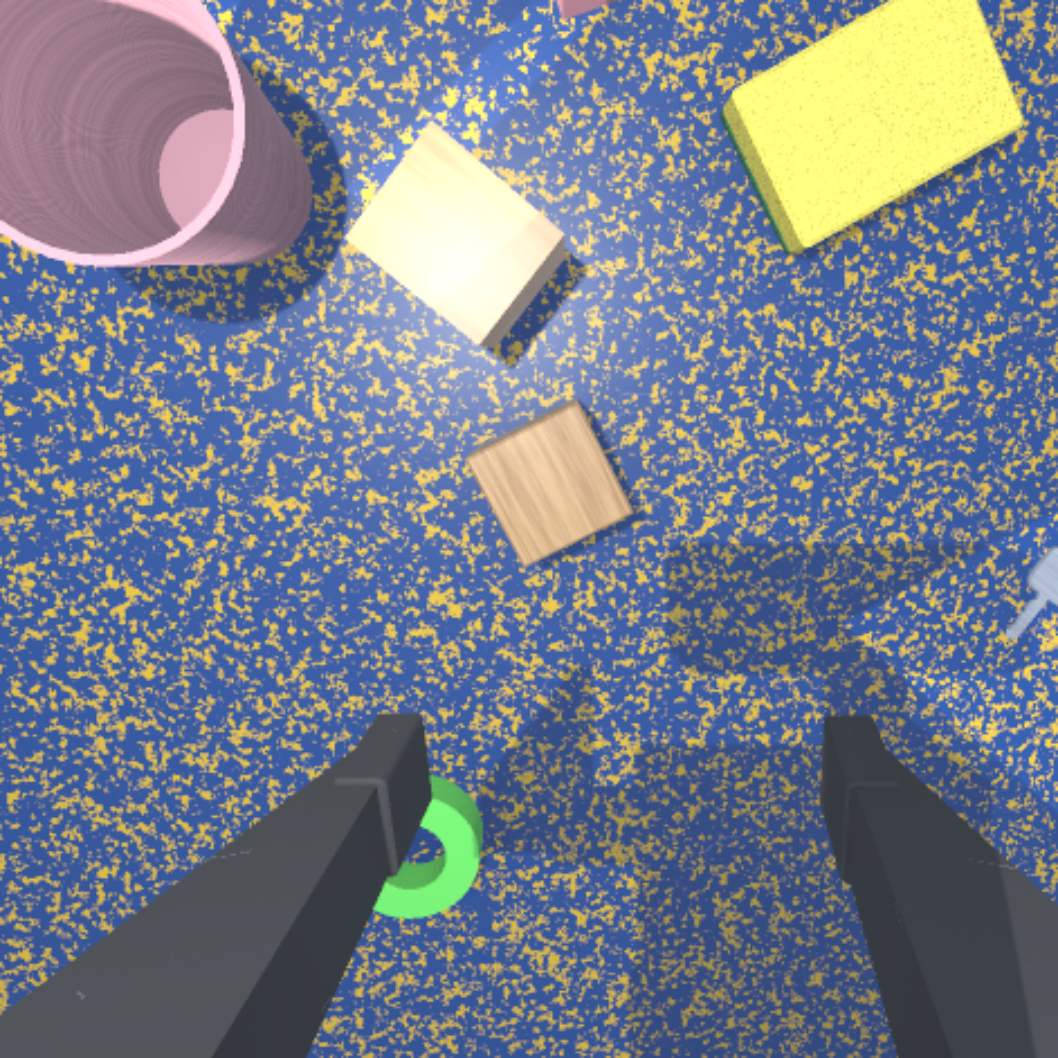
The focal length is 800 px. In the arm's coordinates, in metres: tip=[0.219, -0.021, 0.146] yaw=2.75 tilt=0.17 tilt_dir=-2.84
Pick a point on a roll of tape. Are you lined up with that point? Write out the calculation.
Roll of tape: pixel (441, 872)
Spot straight below the gripper: (588, 519)
Error right in the image ≈ -0.071 m
Error up in the image ≈ -0.158 m
Image right, in the arm's axes = (cos(yaw), sin(yaw)) = (cos(2.75), sin(2.75)) = (-0.924, 0.382)
Image up, in the arm's axes = (-sin(yaw), cos(yaw)) = (-0.382, -0.924)
Move = error right · image right + error up · image up = -0.071 · (-0.924, 0.382) + (-0.158) · (-0.382, -0.924) = (0.126, 0.119) m
Target = tip + move = (0.219, -0.021) + (0.126, 0.119) = (0.345, 0.098) m
Length of the move = √(0.126² + 0.119²) = 0.173 m
Lined up (within 0.02 m)? 0.173 ≥ 0.02, so no
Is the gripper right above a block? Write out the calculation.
Block: pixel (549, 481)
Spot straight below the gripper: (588, 519)
Error right in the image ≈ -0.015 m
Error up in the image ≈ 0.024 m
Image right, in the arm's axes = (cos(yaw), sin(yaw)) = (cos(2.75), sin(2.75)) = (-0.924, 0.382)
Image up, in the arm's axes = (-sin(yaw), cos(yaw)) = (-0.382, -0.924)
Move = error right · image right + error up · image up = -0.015 · (-0.924, 0.382) + 0.024 · (-0.382, -0.924) = (0.005, -0.028) m
Target = tip + move = (0.219, -0.021) + (0.005, -0.028) = (0.224, -0.049) m
Length of the move = √(0.005² + (-0.028)²) = 0.028 m
Lined up (within 0.02 m)? 0.028 ≥ 0.02, so no
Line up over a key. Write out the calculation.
Key: pixel (1050, 585)
Spot straight below the gripper: (588, 519)
Error right in the image ≈ 0.217 m
Error up in the image ≈ -0.039 m
Image right, in the arm's axes = (cos(yaw), sin(yaw)) = (cos(2.75), sin(2.75)) = (-0.924, 0.382)
Image up, in the arm's axes = (-sin(yaw), cos(yaw)) = (-0.382, -0.924)
Move = error right · image right + error up · image up = 0.217 · (-0.924, 0.382) + (-0.039) · (-0.382, -0.924) = (-0.186, 0.119) m
Target = tip + move = (0.219, -0.021) + (-0.186, 0.119) = (0.033, 0.098) m
Length of the move = √((-0.186)² + 0.119²) = 0.221 m
Lined up before moving (within 0.02 m)? 0.221 ≥ 0.02, so no
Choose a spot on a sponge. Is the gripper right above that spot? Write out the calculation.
Sponge: pixel (870, 113)
Spot straight below the gripper: (588, 519)
Error right in the image ≈ 0.112 m
Error up in the image ≈ 0.160 m
Image right, in the arm's axes = (cos(yaw), sin(yaw)) = (cos(2.75), sin(2.75)) = (-0.924, 0.382)
Image up, in the arm's axes = (-sin(yaw), cos(yaw)) = (-0.382, -0.924)
Move = error right · image right + error up · image up = 0.112 · (-0.924, 0.382) + 0.160 · (-0.382, -0.924) = (-0.165, -0.105) m
Target = tip + move = (0.219, -0.021) + (-0.165, -0.105) = (0.054, -0.126) m
Length of the move = √((-0.165)² + (-0.105)²) = 0.196 m
Lined up (within 0.02 m)? 0.196 ≥ 0.02, so no
